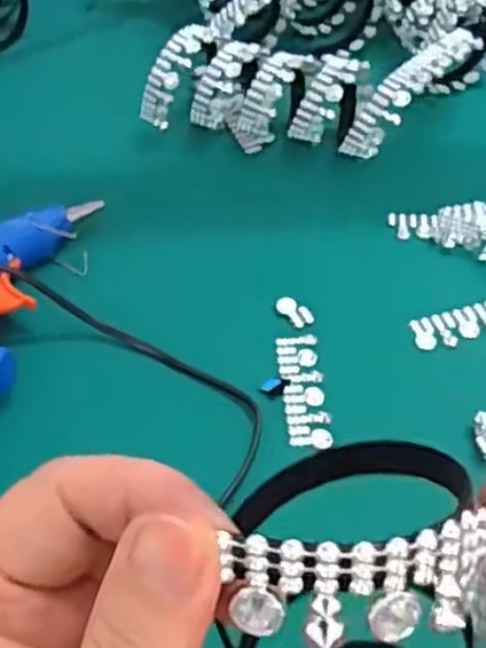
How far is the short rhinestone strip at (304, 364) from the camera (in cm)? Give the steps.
Edge pixels: (287, 297), (313, 449)
Real size: about 7.7 cm
Apparent size = sqrt((313 - 287)^2 + (449 - 297)^2) = 154 px
Focal length: about 800 px
Distance from the camera = focal length * real size / apparent size = 800 * 7.7 / 154 = 40.0 cm
